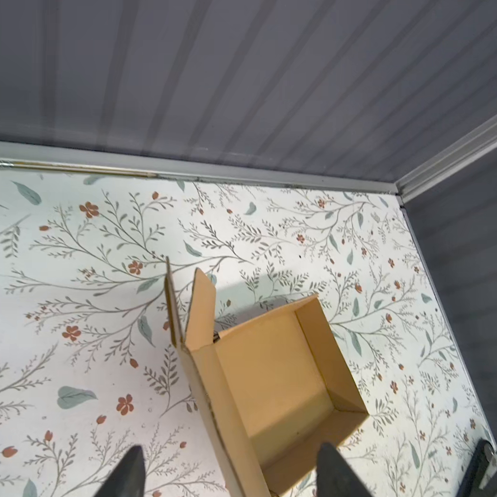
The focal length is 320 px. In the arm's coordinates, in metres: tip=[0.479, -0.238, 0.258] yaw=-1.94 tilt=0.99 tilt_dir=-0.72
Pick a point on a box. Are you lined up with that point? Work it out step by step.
Box: at (275, 393)
Spot straight below the gripper: (103, 445)
Error right in the image ≈ 0.182 m
Error up in the image ≈ 0.050 m
Image right, in the arm's axes = (cos(yaw), sin(yaw)) = (cos(-1.94), sin(-1.94)) = (-0.361, -0.933)
Image up, in the arm's axes = (-sin(yaw), cos(yaw)) = (0.933, -0.361)
Move = error right × image right + error up × image up = 0.182 × (-0.361, -0.933) + 0.050 × (0.933, -0.361) = (-0.019, -0.188) m
New position = tip + move = (0.479, -0.238) + (-0.019, -0.188) = (0.460, -0.426) m
Length of the move = √((-0.019)² + (-0.188)²) = 0.189 m
Lined up (within 0.02 m)? 0.189 ≥ 0.02, so no
